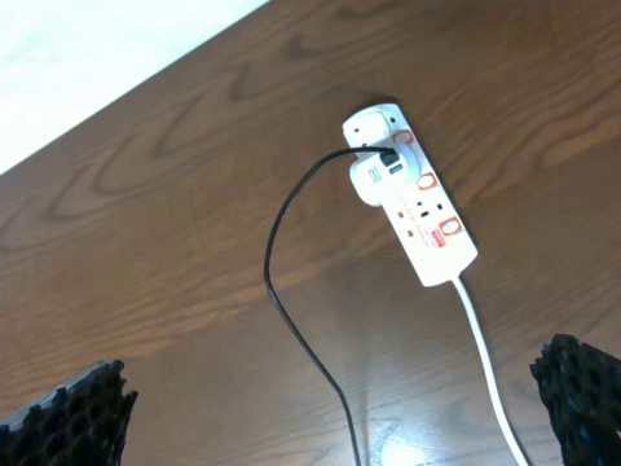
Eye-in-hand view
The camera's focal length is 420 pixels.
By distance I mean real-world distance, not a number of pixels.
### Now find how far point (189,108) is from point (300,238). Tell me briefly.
Best guess: 24.0cm.

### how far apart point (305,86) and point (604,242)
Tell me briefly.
Close to 37.1cm.

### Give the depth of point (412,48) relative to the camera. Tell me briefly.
About 48.4cm from the camera.

